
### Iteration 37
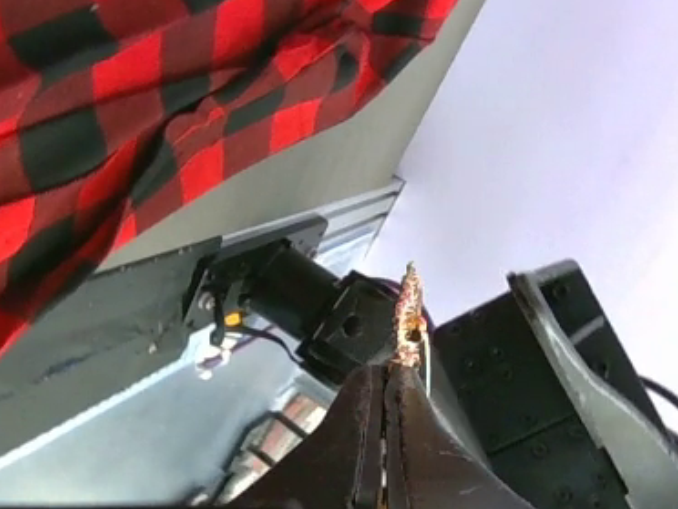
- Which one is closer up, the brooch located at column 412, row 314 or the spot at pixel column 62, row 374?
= brooch located at column 412, row 314
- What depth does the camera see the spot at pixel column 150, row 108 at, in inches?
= 13.5
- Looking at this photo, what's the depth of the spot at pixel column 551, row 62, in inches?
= 29.4
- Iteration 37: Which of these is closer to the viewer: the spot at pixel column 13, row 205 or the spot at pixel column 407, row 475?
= spot at pixel column 407, row 475

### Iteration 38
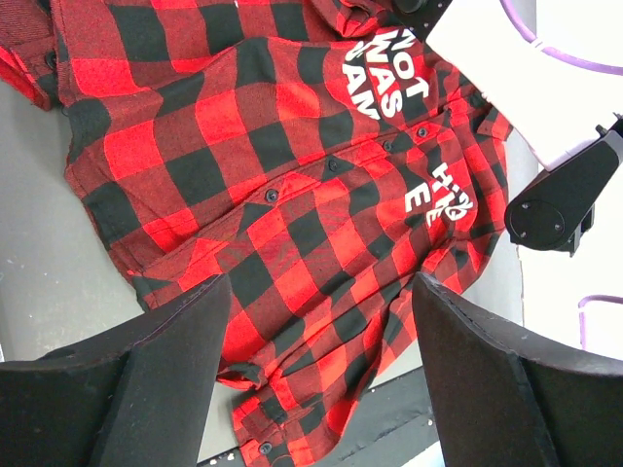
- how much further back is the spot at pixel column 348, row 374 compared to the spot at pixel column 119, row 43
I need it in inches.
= 6.3
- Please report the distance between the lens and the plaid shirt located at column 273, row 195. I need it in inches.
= 14.2
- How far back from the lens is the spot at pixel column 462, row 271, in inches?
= 20.3
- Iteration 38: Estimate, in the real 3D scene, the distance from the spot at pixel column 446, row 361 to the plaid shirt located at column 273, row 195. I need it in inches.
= 10.8
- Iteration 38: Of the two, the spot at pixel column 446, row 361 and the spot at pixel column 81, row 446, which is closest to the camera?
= spot at pixel column 81, row 446
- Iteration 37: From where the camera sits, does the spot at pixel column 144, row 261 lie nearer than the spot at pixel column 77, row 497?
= yes
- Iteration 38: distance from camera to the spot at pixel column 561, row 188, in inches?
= 13.4
